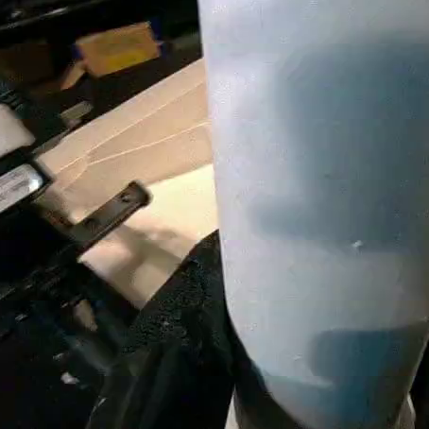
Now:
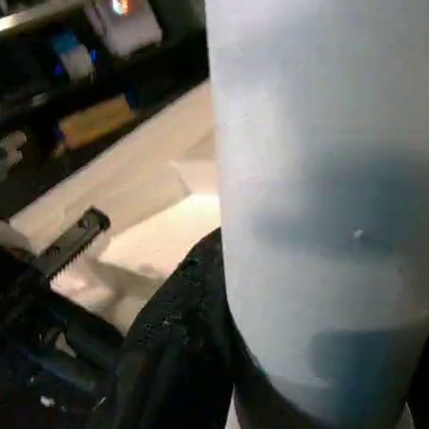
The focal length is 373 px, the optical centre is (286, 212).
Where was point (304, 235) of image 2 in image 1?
moved
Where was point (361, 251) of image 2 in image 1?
moved
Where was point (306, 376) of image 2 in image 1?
moved
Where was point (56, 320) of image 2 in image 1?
[83, 289]
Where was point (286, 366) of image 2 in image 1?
moved
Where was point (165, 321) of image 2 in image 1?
on the gripper
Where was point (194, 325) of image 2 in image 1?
on the gripper
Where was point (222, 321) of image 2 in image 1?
on the gripper
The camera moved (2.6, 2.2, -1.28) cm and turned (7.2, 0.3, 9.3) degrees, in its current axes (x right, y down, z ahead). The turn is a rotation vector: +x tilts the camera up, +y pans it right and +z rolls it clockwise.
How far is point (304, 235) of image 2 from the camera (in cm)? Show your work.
Match in image 1: it moved, so can't triangulate
Depth ≈ 5.2 cm
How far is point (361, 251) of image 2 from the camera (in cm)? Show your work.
Match in image 1: it moved, so can't triangulate
Depth ≈ 5.2 cm
